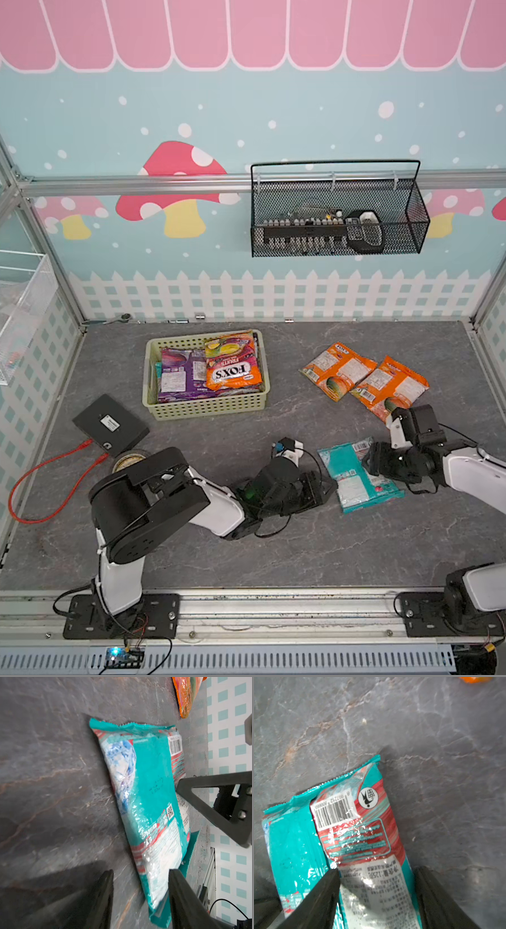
Input: Give the distance from the end effector fingertips to the bag at [145, 790]. [mm] Roughly is fine. Reply in plain English.
Output: Right now, the bag at [145, 790] is 59 millimeters from the gripper tips.
